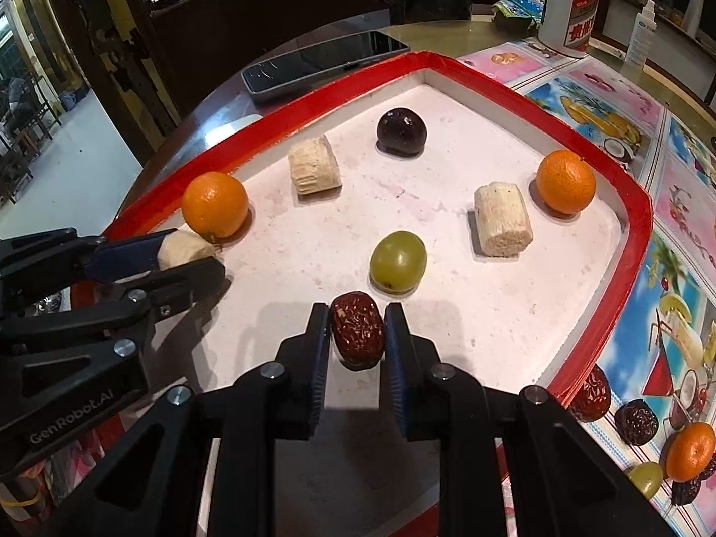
The green grape at (398, 261) has a width of 2.3 centimeters.
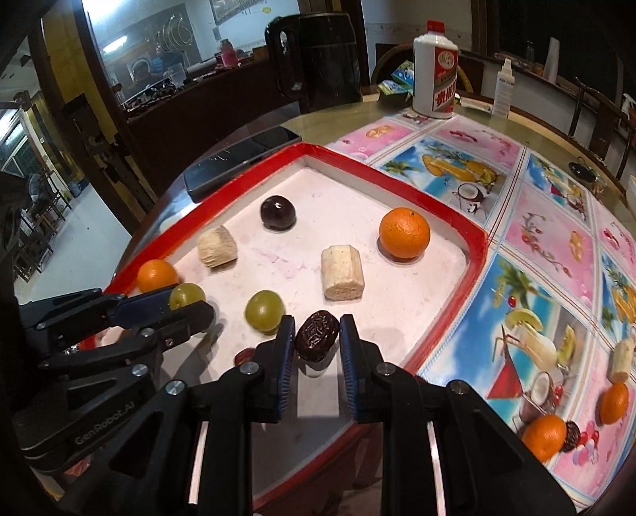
The wrinkled dark date at (317, 335) has a width of 1.8 centimeters.
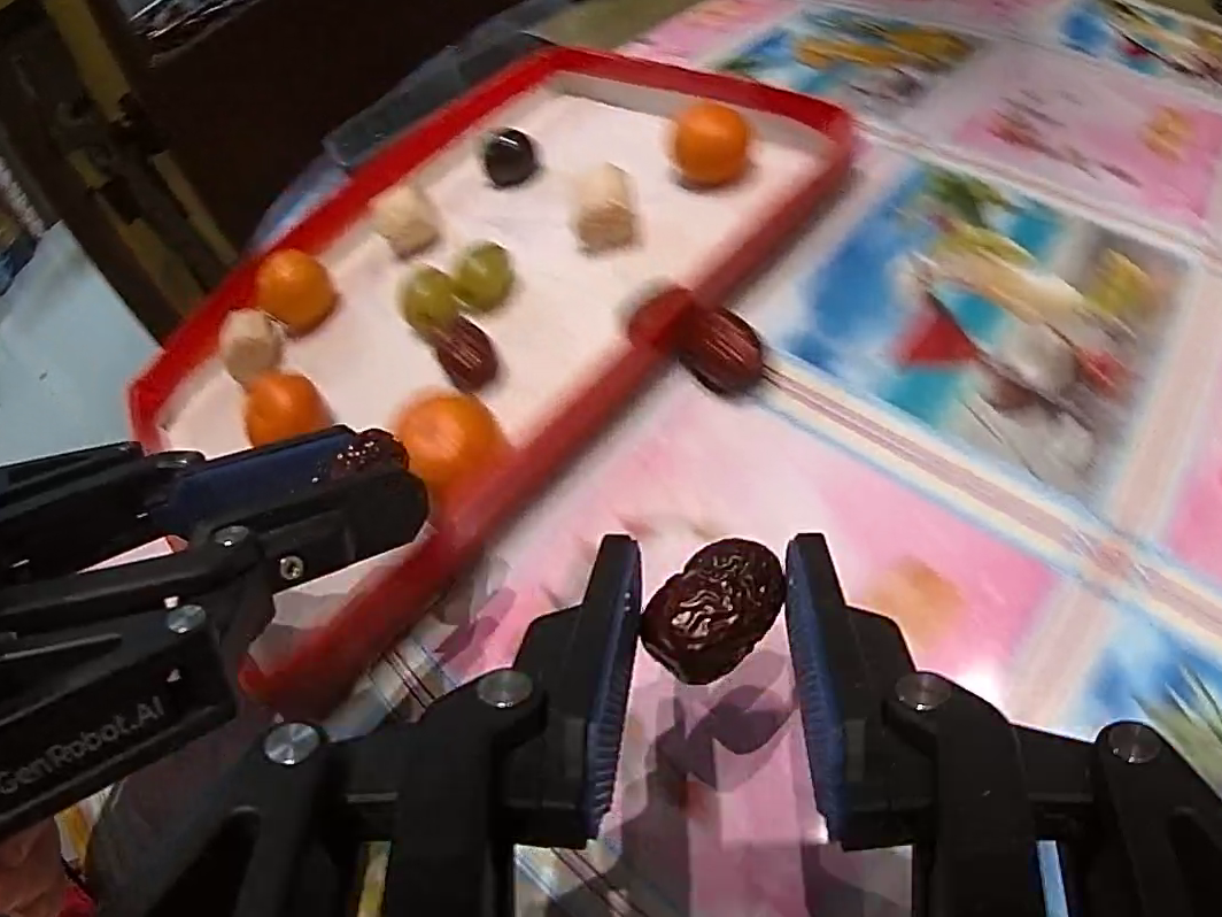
The dark date at (700, 626) has a width of 1.7 centimeters.
